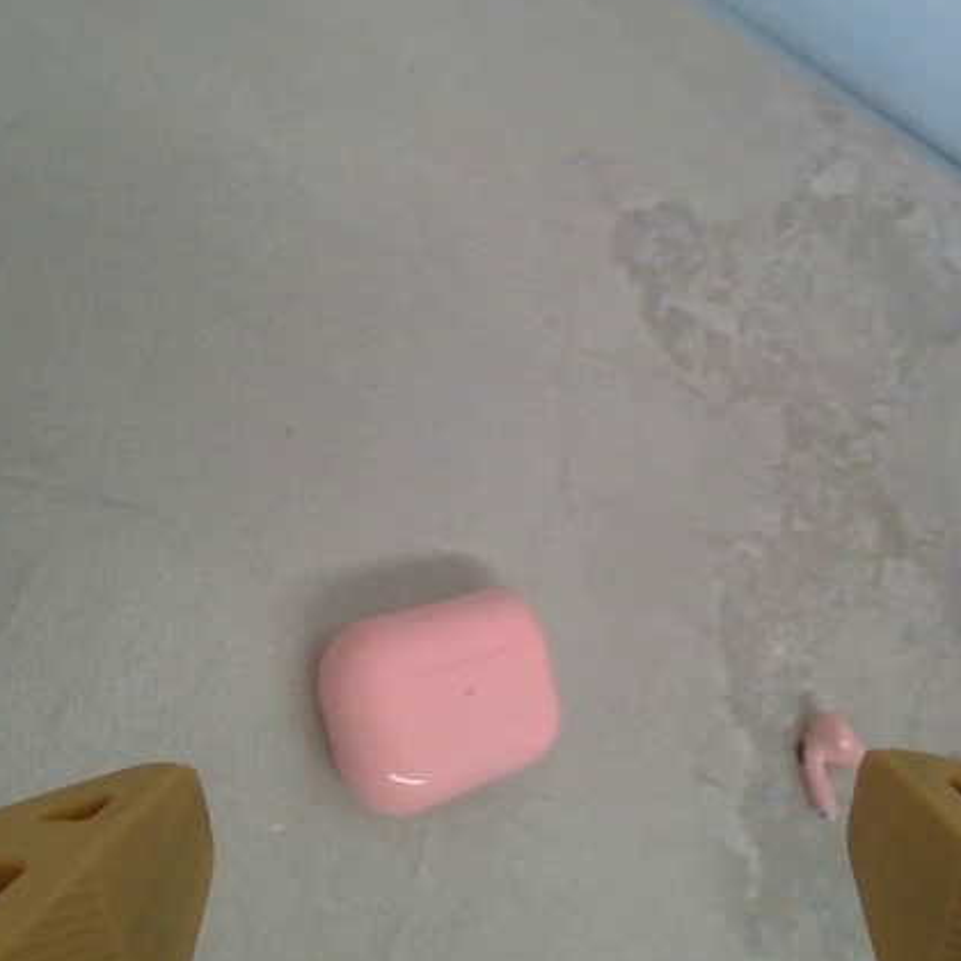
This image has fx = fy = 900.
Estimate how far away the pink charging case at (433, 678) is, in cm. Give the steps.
Real size ≈ 4.4 cm
Edge pixels: (415, 606), (462, 793)
Size in the image = √((462 - 415)² + (793 - 606)²) = 193 px
Depth = focal length × real size / size in the image = 900 × 4.4 / 193 = 20.5 cm
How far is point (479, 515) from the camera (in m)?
0.250
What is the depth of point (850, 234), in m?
0.419
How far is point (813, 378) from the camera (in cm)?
36.6
